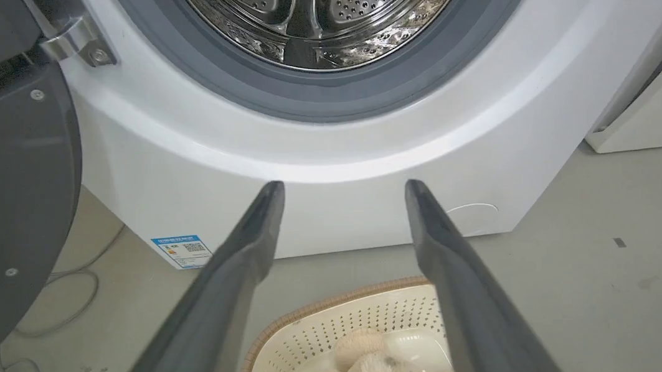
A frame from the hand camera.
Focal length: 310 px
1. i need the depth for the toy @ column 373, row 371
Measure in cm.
Maybe 32.4 centimetres.
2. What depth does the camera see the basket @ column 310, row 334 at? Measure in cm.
The camera is 40.9 centimetres from the basket @ column 310, row 334.
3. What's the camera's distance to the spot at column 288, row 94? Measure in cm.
About 32.2 centimetres from the camera.
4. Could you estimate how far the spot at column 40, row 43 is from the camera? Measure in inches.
Depth: 8.4 inches.
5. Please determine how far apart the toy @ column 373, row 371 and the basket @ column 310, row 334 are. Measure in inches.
Somewhere around 4.4 inches.
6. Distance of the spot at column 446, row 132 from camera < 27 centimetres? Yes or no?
No
